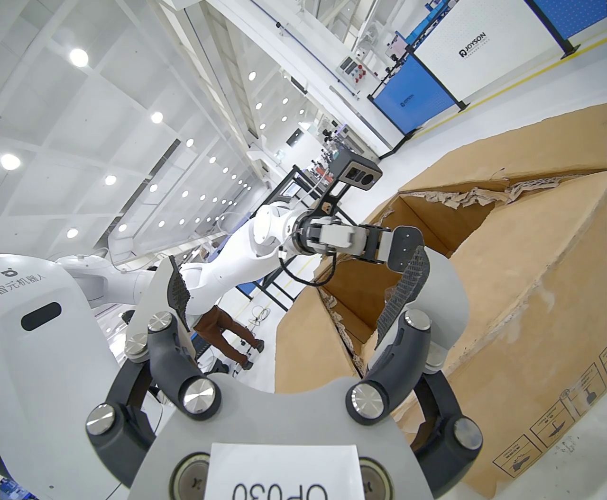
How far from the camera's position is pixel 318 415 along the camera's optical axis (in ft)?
0.186

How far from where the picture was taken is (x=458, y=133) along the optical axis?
237.2 cm

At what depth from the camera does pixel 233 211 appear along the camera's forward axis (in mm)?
6029

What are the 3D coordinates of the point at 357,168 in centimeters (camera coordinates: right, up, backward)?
(9.3, 10.4, -29.8)

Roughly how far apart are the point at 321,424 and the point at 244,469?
0.065 feet

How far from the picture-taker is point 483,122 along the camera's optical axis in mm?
2028

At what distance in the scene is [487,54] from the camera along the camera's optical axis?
2.173 m

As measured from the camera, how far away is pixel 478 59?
90.09 inches

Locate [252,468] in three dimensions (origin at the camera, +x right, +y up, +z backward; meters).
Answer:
(-0.007, -0.050, -0.049)

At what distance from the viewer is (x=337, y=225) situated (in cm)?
29.3

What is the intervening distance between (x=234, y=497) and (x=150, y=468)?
20 mm

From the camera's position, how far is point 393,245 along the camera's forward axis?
10.97 inches

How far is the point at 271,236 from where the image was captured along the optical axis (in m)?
0.411

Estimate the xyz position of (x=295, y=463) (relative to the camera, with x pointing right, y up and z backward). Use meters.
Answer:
(0.002, -0.050, -0.050)
